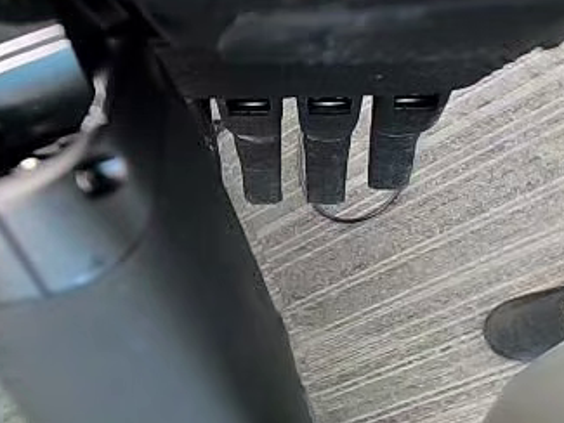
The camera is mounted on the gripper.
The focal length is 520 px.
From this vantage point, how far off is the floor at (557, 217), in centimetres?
59.2

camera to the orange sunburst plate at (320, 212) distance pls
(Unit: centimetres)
Orange sunburst plate not visible.

